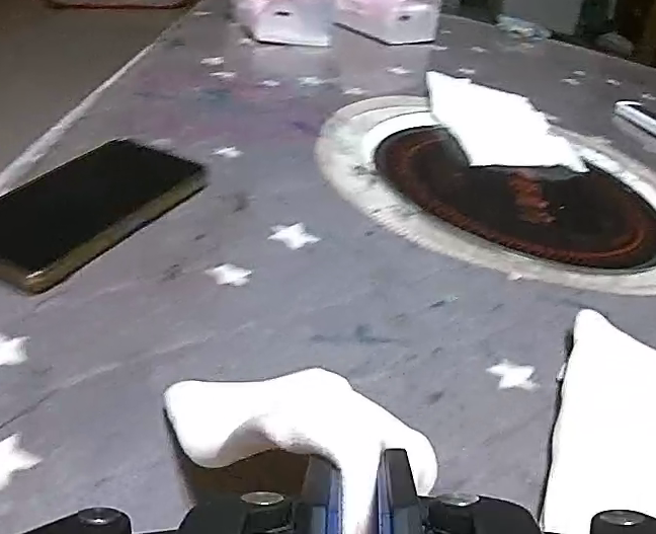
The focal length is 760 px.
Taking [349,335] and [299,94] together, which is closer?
[349,335]

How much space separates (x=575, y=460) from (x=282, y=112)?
39.9cm

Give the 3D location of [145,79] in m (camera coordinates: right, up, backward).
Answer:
(-0.159, 0.162, -0.626)

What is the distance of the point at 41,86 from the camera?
2406 mm

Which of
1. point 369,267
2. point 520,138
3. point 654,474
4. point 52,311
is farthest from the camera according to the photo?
point 520,138

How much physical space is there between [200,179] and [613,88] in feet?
2.12

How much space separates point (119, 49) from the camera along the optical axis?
2826 mm

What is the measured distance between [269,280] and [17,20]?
3156 mm

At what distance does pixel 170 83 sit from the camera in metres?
0.63

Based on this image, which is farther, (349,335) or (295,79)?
(295,79)

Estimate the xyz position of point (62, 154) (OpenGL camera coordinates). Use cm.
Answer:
(-17.9, 7.6, -48.0)

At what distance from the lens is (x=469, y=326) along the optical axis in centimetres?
38.5

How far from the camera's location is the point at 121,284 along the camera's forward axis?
0.37 meters

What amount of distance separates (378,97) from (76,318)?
41.5 centimetres

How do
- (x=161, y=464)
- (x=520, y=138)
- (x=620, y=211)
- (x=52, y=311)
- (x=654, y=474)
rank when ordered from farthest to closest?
(x=520, y=138) > (x=620, y=211) > (x=52, y=311) > (x=654, y=474) > (x=161, y=464)

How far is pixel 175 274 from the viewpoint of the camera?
0.38 metres

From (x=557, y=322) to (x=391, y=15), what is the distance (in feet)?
1.77

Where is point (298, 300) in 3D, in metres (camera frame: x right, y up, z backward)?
(-0.015, -0.017, -0.380)

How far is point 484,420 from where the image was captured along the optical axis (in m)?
0.32

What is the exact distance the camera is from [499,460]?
11.94 inches

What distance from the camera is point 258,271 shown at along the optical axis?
39.7 cm
